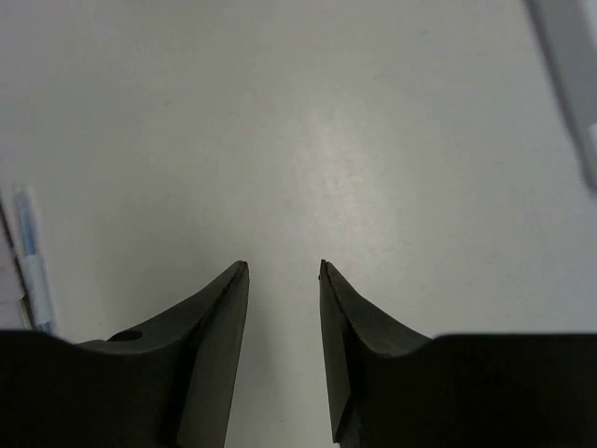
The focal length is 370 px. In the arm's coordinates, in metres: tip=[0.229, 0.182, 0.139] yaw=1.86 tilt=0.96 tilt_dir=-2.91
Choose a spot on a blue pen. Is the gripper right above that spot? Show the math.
Blue pen: pixel (35, 280)
Going straight down, the gripper lands at: (275, 263)
Gap right in the image ≈ -0.172 m
Gap up in the image ≈ -0.014 m
Image right, in the arm's axes = (cos(yaw), sin(yaw)) = (cos(1.86), sin(1.86)) = (-0.285, 0.958)
Image up, in the arm's axes = (-sin(yaw), cos(yaw)) = (-0.958, -0.285)
Move = gap right × image right + gap up × image up = -0.172 × (-0.285, 0.958) + (-0.014) × (-0.958, -0.285) = (0.062, -0.161) m
New position = tip + move = (0.229, 0.182) + (0.062, -0.161) = (0.291, 0.021) m
Length of the move = √(0.062² + (-0.161)²) = 0.173 m
Lined up (within 0.02 m)? 0.173 ≥ 0.02, so no
